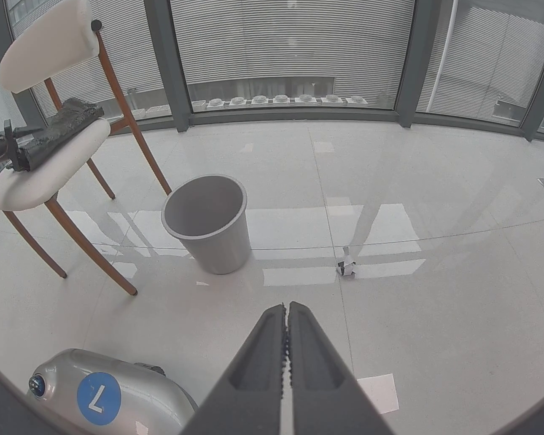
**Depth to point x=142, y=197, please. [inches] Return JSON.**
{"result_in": 35.8}

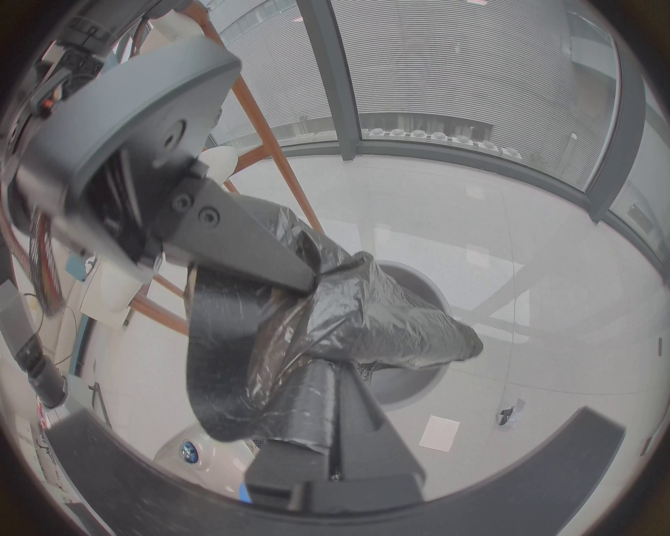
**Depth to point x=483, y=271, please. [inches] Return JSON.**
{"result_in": 16.9}

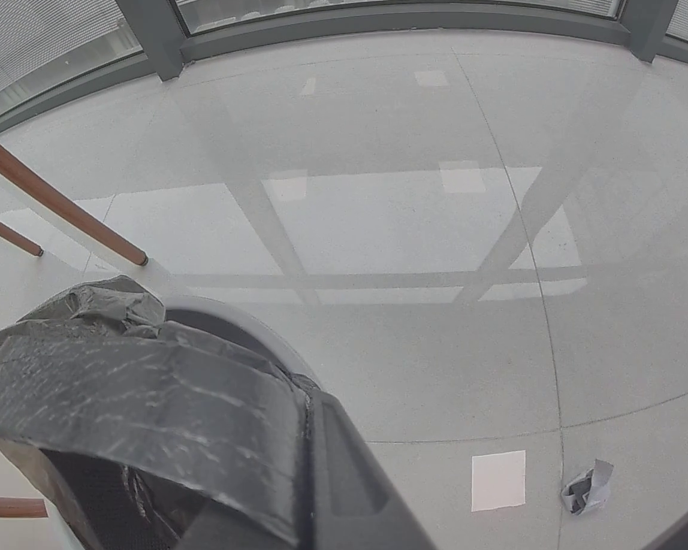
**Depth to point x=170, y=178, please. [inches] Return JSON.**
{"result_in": 19.9}

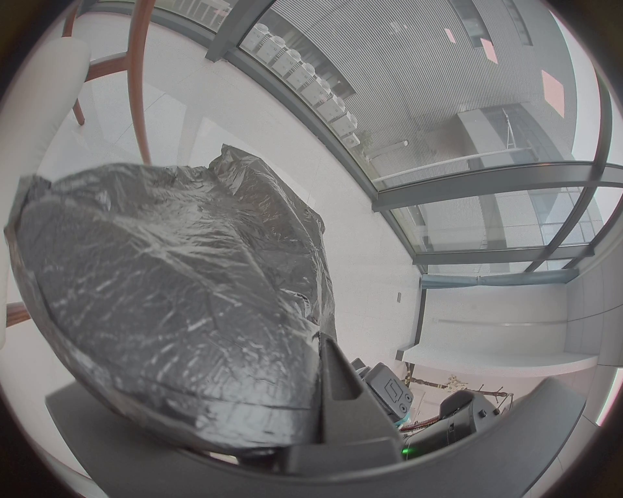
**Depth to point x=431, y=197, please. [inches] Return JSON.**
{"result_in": 40.5}

